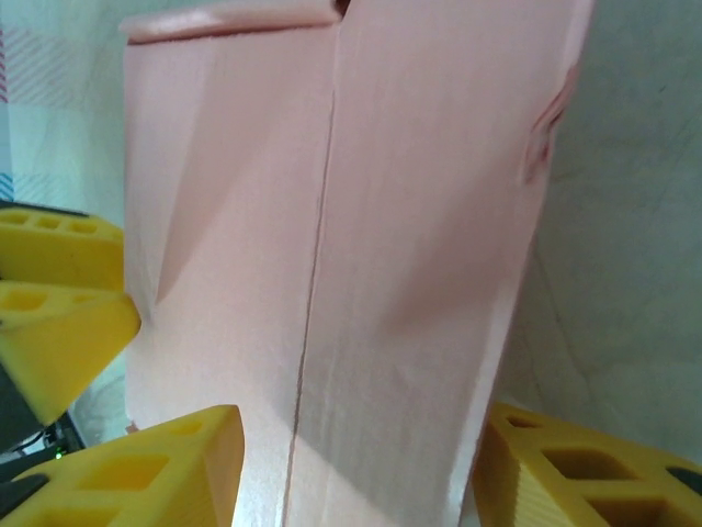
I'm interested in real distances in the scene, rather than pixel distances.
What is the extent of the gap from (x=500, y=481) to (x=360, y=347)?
3.3 cm

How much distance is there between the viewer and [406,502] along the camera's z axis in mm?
78

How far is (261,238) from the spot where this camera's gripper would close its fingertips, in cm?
4.6

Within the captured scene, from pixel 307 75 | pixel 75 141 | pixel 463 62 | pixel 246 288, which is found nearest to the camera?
pixel 463 62

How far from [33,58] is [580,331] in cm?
47.5

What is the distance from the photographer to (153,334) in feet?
0.474

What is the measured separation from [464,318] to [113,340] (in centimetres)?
11.8

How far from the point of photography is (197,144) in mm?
113

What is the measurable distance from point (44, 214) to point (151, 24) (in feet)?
0.325

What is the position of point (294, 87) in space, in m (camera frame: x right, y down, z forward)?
(-0.010, -0.036, 0.086)

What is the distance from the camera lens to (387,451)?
0.079 m

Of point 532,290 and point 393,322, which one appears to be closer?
point 393,322

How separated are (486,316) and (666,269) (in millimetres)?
41

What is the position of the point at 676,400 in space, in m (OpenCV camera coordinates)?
(0.062, 0.025, 0.080)

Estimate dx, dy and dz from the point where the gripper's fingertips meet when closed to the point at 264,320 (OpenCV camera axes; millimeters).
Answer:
(-20, -22, 8)

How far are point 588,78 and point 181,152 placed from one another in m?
0.100

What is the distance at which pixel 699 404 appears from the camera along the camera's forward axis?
0.078m

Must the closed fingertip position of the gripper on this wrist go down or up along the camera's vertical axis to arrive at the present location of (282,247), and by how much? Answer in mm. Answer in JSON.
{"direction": "up", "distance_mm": 39}

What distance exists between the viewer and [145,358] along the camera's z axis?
0.151 meters

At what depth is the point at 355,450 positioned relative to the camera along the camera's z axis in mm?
84

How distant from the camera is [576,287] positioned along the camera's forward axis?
0.090m

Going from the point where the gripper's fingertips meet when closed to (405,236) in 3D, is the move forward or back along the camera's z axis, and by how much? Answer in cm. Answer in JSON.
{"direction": "back", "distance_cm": 2.1}

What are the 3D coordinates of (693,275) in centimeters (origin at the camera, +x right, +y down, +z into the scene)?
(6.2, 0.2, 7.6)

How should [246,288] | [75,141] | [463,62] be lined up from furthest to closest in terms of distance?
[75,141], [246,288], [463,62]

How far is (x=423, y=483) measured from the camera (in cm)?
7.5

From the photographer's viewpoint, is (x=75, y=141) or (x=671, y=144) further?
(x=75, y=141)

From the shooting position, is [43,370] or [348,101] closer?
[348,101]
